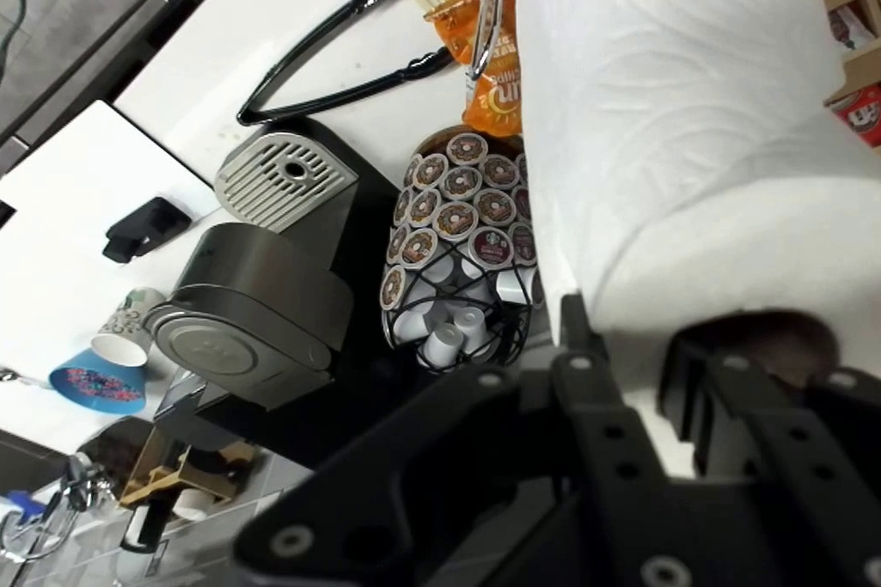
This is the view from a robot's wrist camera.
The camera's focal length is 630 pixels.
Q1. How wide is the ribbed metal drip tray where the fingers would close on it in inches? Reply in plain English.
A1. The real width of the ribbed metal drip tray is roughly 4.6 inches.

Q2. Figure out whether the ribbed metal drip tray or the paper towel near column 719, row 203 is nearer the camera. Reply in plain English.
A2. Between the paper towel near column 719, row 203 and the ribbed metal drip tray, the one more in the foreground is the paper towel.

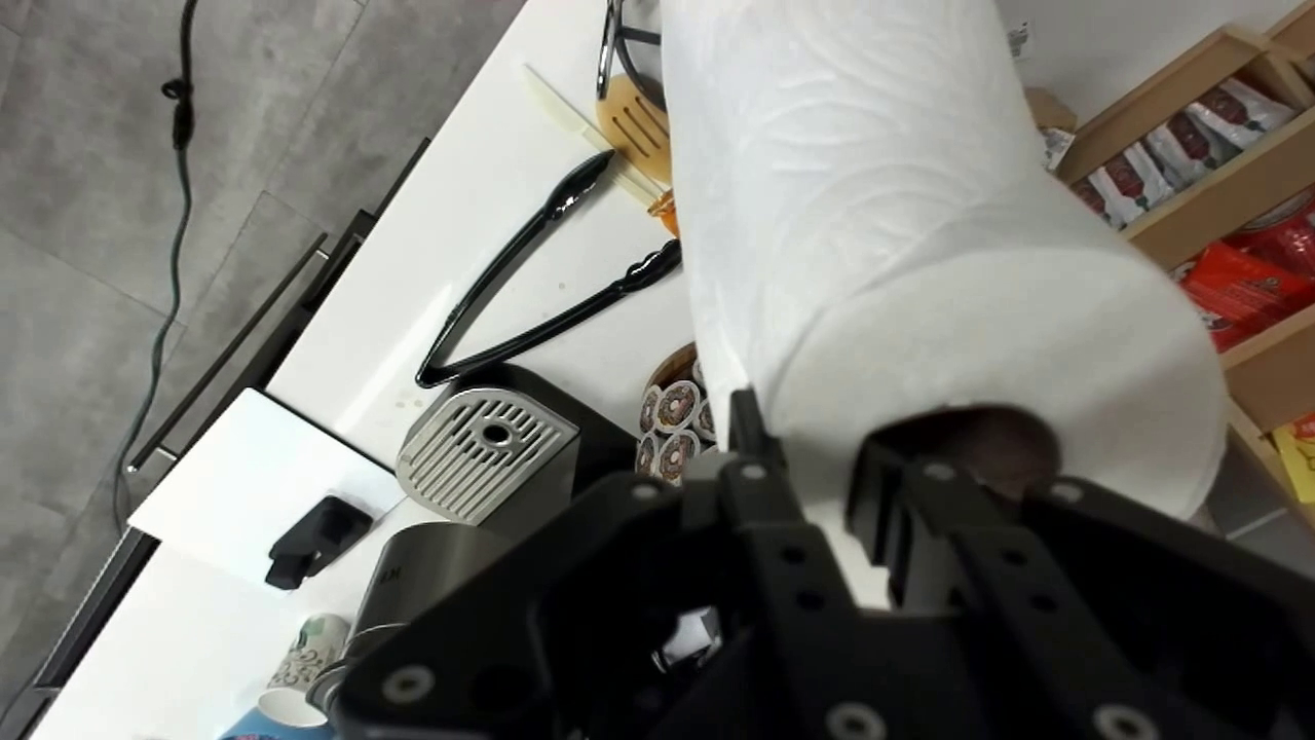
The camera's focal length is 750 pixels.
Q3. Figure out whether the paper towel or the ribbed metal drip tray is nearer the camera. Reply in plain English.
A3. Between the ribbed metal drip tray and the paper towel, the one more in the foreground is the paper towel.

